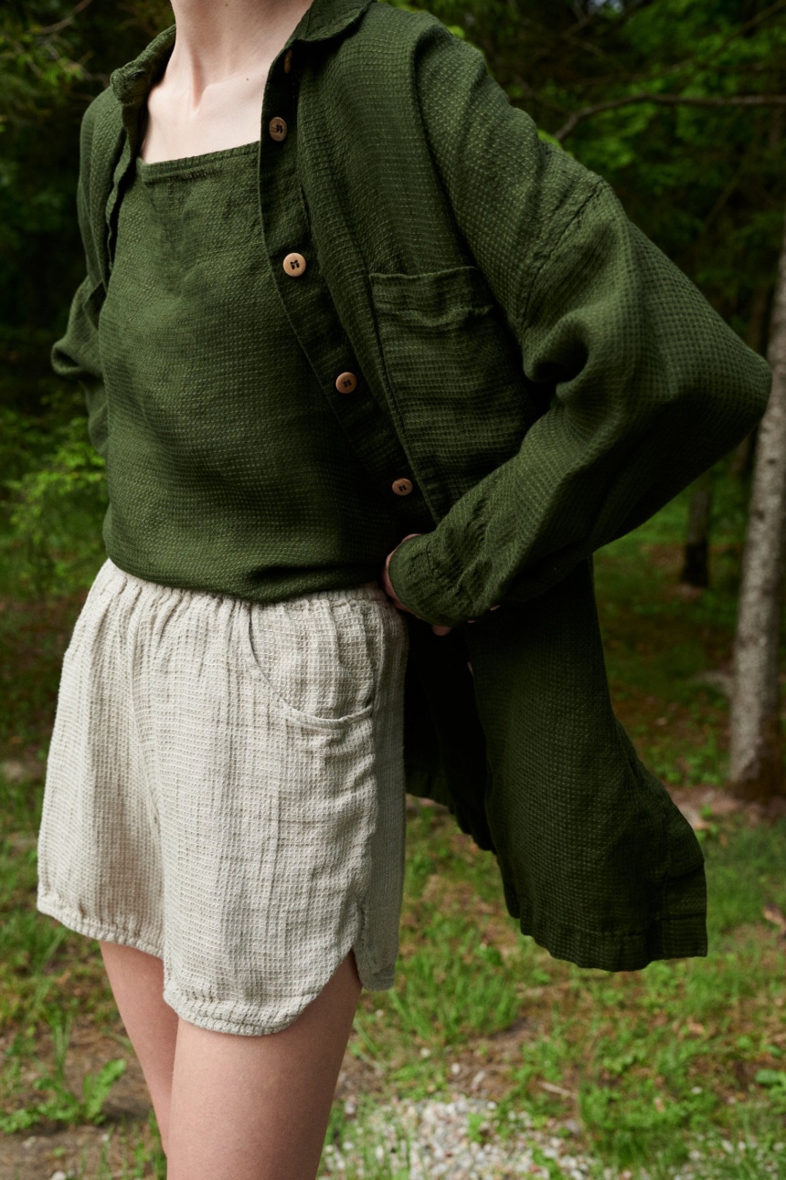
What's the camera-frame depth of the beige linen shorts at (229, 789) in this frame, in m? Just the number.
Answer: 1.29
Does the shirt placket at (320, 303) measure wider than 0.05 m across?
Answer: No.
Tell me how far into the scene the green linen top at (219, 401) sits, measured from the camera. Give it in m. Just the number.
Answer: 1.30
